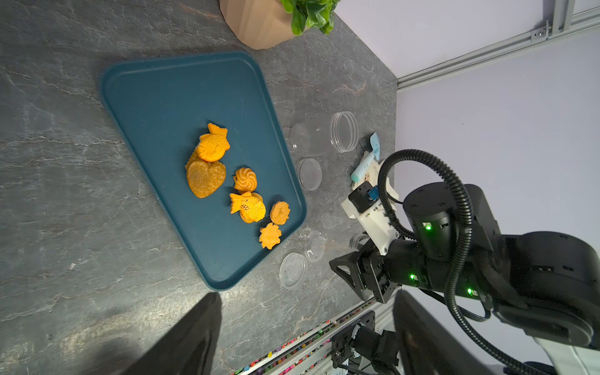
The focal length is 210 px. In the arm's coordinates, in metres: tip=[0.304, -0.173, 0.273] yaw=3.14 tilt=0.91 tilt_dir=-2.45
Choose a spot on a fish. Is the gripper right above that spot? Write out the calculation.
Fish: at (247, 203)
Going straight down, the gripper lands at: (166, 235)
Offset right in the image ~ 0.100 m
Offset up in the image ~ 0.036 m
Image right, in the arm's axes = (cos(yaw), sin(yaw)) = (cos(3.14), sin(3.14)) = (-1.000, 0.002)
Image up, in the arm's axes = (-sin(yaw), cos(yaw)) = (-0.002, -1.000)
Move = offset right * image right + offset up * image up = 0.100 * (-1.000, 0.002) + 0.036 * (-0.002, -1.000) = (-0.100, -0.036) m
Goal = tip + move = (0.304, -0.173) + (-0.100, -0.036) = (0.204, -0.209) m
Distance to move = sqrt((-0.100)**2 + (-0.036)**2) = 0.106 m
Lined up (within 0.02 m)? 0.106 >= 0.02, so no
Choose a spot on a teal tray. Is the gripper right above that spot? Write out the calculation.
Teal tray: at (163, 97)
Going straight down, the gripper lands at: (166, 235)
Offset right in the image ~ -0.010 m
Offset up in the image ~ 0.165 m
Image right, in the arm's axes = (cos(yaw), sin(yaw)) = (cos(3.14), sin(3.14)) = (-1.000, 0.002)
Image up, in the arm's axes = (-sin(yaw), cos(yaw)) = (-0.002, -1.000)
Move = offset right * image right + offset up * image up = -0.010 * (-1.000, 0.002) + 0.165 * (-0.002, -1.000) = (0.010, -0.165) m
Goal = tip + move = (0.304, -0.173) + (0.010, -0.165) = (0.314, -0.338) m
Distance to move = sqrt(0.010**2 + (-0.165)**2) = 0.165 m
Lined up (within 0.02 m)? 0.165 >= 0.02, so no
